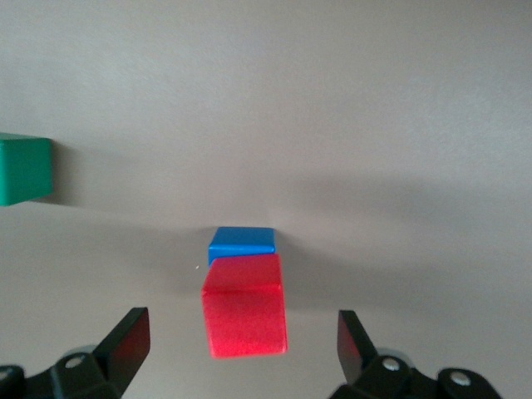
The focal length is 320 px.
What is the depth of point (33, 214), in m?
0.277
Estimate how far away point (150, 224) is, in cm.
27.7
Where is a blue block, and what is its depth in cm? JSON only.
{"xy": [241, 241], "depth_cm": 24.2}
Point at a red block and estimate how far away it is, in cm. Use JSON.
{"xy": [244, 305], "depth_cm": 18.7}
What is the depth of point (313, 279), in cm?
28.5
